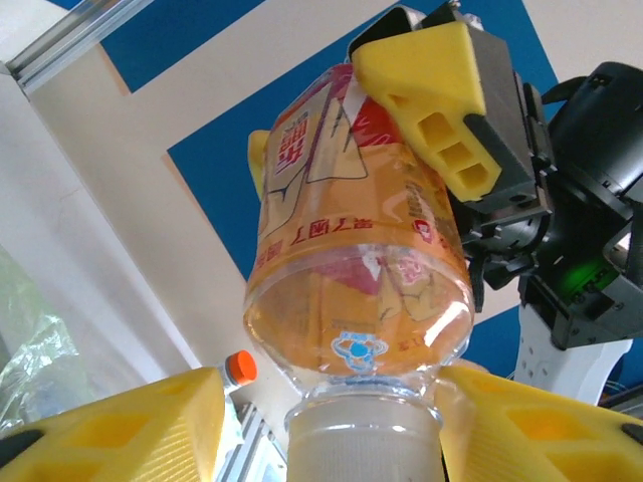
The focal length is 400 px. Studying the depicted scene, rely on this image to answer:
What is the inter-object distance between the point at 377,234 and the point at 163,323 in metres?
0.65

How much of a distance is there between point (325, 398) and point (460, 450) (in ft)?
0.10

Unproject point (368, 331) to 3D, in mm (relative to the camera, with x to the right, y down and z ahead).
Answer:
(10, 21, 89)

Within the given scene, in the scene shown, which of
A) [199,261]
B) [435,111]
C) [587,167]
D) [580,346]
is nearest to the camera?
[435,111]

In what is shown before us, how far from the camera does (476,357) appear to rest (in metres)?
0.72

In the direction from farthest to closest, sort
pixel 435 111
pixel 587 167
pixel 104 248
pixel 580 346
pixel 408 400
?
pixel 104 248 > pixel 580 346 > pixel 587 167 > pixel 435 111 > pixel 408 400

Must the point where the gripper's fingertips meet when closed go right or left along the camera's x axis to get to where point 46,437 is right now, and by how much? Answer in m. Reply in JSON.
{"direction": "left", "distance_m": 0.045}

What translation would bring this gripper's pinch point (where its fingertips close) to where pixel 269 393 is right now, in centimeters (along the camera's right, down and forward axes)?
(-10.5, 26.8, 68.8)

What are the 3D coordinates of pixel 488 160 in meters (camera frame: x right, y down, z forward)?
(0.053, -0.025, 0.124)

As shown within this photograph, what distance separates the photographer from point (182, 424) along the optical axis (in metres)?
0.07

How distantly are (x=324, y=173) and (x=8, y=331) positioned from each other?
0.420 feet

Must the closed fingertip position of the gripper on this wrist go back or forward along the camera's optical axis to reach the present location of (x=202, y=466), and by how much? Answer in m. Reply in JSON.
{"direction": "back", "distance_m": 0.018}

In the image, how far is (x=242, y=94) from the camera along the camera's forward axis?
2.173 ft

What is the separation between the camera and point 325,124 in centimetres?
12.4

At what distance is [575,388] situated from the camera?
30.4 cm

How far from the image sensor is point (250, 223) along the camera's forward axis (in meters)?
0.71

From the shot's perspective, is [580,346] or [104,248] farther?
[104,248]

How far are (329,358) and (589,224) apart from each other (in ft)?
0.72

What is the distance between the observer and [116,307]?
58.8 cm

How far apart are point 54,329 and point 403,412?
5.59 inches

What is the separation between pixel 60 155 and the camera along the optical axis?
0.64 metres

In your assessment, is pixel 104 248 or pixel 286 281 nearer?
pixel 286 281

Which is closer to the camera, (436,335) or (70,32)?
(436,335)

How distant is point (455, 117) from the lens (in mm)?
116

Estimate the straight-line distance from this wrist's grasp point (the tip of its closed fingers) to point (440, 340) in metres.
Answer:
0.03

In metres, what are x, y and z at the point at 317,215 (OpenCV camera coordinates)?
(-0.001, -0.006, 0.100)

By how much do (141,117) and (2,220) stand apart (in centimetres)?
28.6
